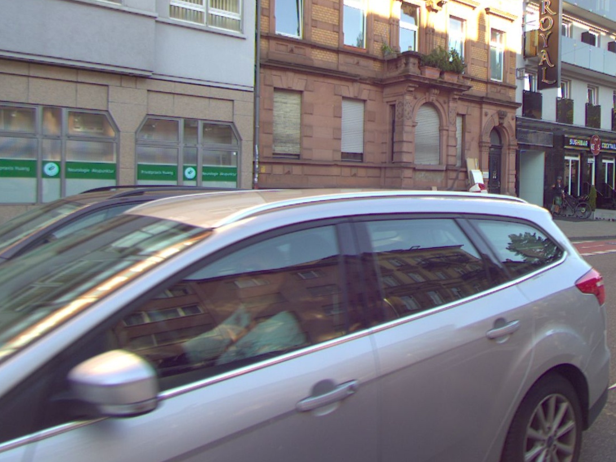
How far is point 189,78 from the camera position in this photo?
51.1 ft

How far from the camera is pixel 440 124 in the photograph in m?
20.0

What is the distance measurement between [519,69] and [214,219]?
24.7 metres

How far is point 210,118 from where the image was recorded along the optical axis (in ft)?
52.8

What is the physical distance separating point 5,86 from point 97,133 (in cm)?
234

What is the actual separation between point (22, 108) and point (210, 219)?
14.0 metres

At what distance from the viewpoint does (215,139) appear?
55.3ft

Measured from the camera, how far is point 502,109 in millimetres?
22664

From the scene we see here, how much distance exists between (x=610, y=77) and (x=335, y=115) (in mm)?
18184

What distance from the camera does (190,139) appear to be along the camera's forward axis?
16.4 meters

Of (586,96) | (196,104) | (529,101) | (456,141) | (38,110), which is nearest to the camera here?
(38,110)

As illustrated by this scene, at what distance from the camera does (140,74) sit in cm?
1488

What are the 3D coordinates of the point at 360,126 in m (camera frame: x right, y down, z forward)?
(1.85, -3.52, 19.33)

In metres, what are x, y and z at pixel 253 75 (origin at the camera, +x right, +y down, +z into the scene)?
(-1.61, -4.42, 16.55)

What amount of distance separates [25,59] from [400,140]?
11.1 metres

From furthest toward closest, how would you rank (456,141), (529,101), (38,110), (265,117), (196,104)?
(529,101), (456,141), (265,117), (196,104), (38,110)

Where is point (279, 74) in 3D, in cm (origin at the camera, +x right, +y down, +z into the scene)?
(-87, -467, 1722)

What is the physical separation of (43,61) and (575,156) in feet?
77.5

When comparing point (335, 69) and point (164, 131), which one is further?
point (335, 69)

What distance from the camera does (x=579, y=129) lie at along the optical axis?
87.2 ft

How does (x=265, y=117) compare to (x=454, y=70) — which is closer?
(x=265, y=117)

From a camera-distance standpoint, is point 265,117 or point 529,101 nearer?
point 265,117

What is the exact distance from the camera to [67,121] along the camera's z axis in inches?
578
